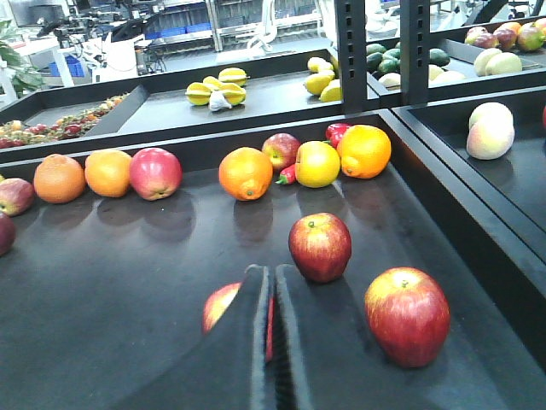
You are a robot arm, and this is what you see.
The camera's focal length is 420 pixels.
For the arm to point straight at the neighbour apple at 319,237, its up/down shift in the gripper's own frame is 15.2cm down.
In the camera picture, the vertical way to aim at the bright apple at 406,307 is down.
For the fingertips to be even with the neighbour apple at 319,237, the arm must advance 33.4cm.
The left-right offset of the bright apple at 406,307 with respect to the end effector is 12.0cm to the right.
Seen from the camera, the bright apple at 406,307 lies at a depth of 36.7cm.
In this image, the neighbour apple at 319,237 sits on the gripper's right.
